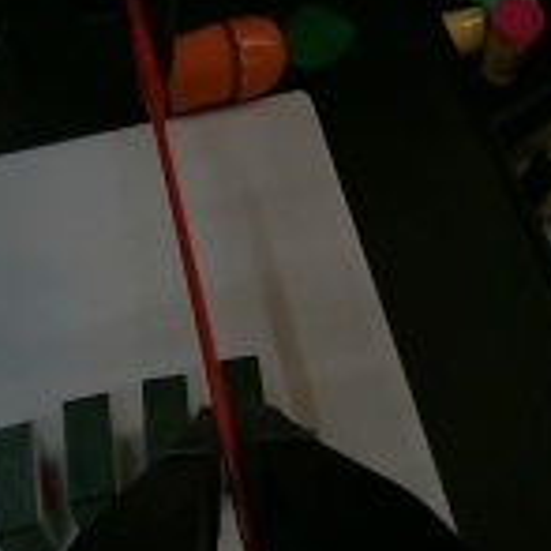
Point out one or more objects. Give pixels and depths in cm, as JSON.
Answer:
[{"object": "toy", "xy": [245, 54], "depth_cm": 34.7}]

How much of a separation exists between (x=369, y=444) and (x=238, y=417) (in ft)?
0.499

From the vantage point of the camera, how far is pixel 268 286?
0.308 metres

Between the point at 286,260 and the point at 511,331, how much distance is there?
0.119 metres

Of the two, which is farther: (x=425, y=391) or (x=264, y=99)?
(x=264, y=99)

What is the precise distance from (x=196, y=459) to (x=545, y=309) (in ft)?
0.867

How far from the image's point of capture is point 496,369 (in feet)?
0.985

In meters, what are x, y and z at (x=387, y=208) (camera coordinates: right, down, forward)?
(0.063, -0.028, 0.338)

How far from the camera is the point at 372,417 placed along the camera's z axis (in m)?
0.282

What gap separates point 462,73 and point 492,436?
0.189 meters

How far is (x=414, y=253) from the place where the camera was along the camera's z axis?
326mm

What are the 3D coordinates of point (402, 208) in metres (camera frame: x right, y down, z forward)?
(0.071, -0.028, 0.339)

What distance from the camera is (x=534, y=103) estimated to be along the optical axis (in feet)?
1.954

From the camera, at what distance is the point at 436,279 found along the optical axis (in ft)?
1.051

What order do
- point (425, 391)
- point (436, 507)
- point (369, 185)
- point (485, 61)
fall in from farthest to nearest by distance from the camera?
point (485, 61), point (369, 185), point (425, 391), point (436, 507)

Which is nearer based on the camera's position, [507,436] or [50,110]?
[507,436]

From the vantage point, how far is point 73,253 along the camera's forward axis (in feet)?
1.003

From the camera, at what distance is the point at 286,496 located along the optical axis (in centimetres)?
9.3
